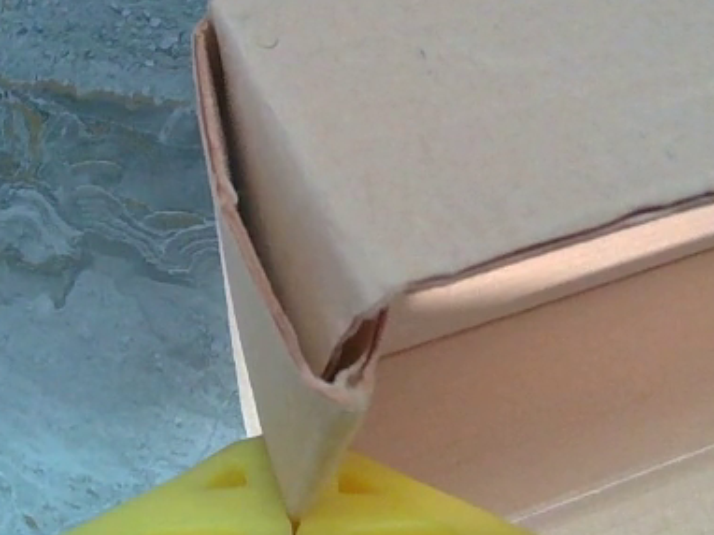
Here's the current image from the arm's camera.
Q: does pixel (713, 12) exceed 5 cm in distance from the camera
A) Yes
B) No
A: A
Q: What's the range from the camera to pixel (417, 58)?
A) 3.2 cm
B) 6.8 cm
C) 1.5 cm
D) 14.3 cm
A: B
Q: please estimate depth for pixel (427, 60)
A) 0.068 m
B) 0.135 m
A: A
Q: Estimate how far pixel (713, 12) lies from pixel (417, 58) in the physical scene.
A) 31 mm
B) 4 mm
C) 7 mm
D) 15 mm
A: A
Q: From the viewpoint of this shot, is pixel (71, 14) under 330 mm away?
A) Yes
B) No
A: A
